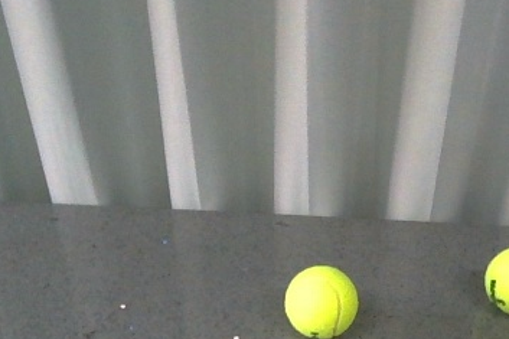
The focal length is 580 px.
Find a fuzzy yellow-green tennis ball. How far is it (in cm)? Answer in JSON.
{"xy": [322, 297], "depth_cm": 50.9}
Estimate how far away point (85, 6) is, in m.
0.631
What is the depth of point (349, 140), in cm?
70.4
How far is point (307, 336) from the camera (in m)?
0.539
